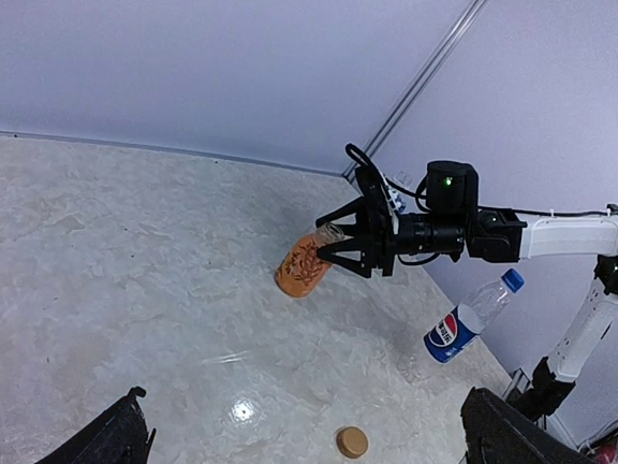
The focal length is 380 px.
what is distance of the spot at pixel (459, 189) to the camera
[centimetres] -> The depth is 45.4 cm.
I need to know which of the spot at pixel (337, 134) and the spot at pixel (270, 105) is farther from the camera. -> It would be the spot at pixel (337, 134).
Next: depth of the spot at pixel (4, 143) minus depth of the spot at pixel (261, 431). [centimetres] -> 6.0 cm more distance.
What distance separates the spot at pixel (91, 101) from the camera? [centimetres] -> About 52.6 cm from the camera.
is the spot at pixel (26, 247) further away than 20 cm from cam
True or false? -> True
How far apart are the spot at pixel (4, 143) and the spot at pixel (91, 101) in real space, point to point? [centimetres] -> The distance is about 16.3 cm.
